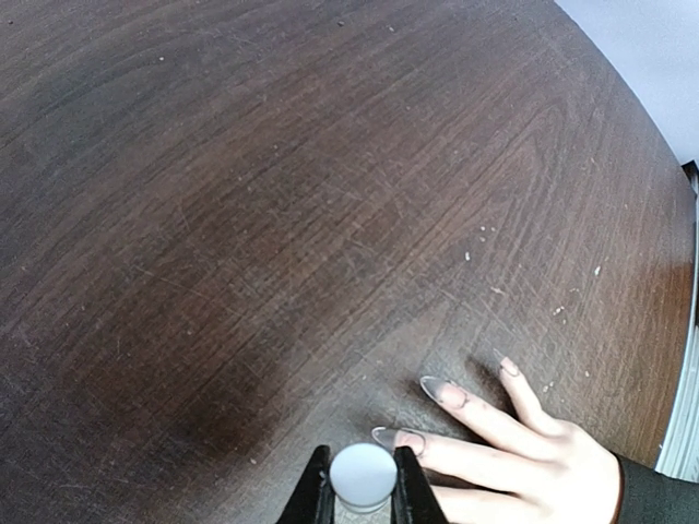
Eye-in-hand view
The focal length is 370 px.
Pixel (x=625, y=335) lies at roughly 23.0 cm from the camera.
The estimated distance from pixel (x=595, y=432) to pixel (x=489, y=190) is 17.7 cm.
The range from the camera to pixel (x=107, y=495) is 10.1 cm.
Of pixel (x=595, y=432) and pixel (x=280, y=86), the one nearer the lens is pixel (x=280, y=86).
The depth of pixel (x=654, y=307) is 25.9 cm.
